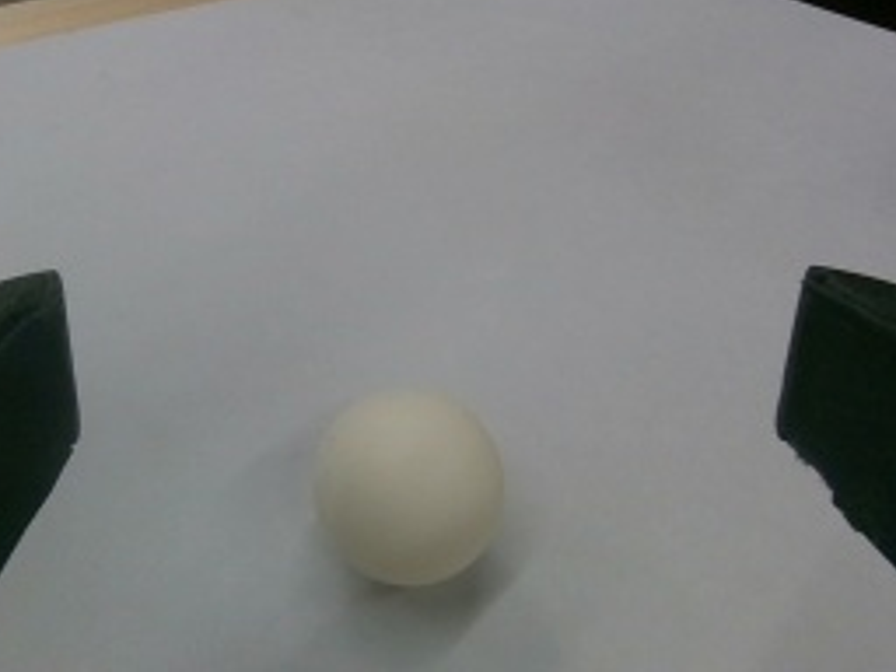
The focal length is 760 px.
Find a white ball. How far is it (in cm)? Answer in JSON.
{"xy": [407, 470], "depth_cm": 14.5}
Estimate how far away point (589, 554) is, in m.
0.174
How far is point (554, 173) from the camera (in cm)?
30.0
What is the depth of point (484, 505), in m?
0.150
